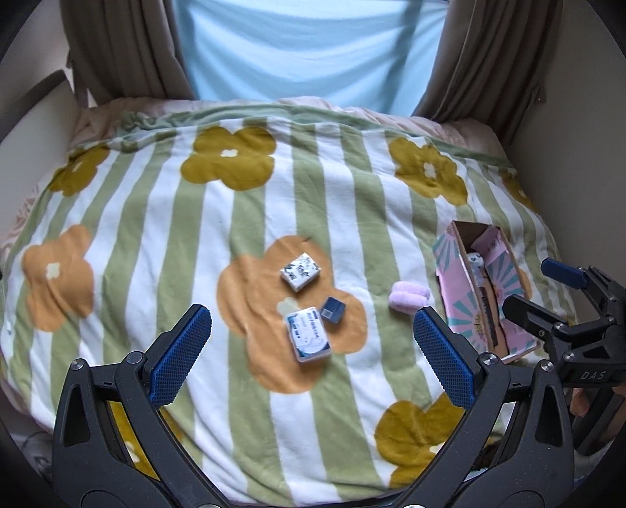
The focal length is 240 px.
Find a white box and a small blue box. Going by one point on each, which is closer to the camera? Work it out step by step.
White box: pixel (300, 271), depth ~ 44.2 cm
Small blue box: pixel (333, 309), depth ~ 40.0 cm
Compare the depths: 40.0 < 44.2
Closer to the camera: small blue box
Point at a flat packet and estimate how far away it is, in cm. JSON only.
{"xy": [308, 338], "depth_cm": 36.4}
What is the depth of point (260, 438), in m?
0.269
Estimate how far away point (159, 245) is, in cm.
42.6
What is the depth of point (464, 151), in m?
0.757
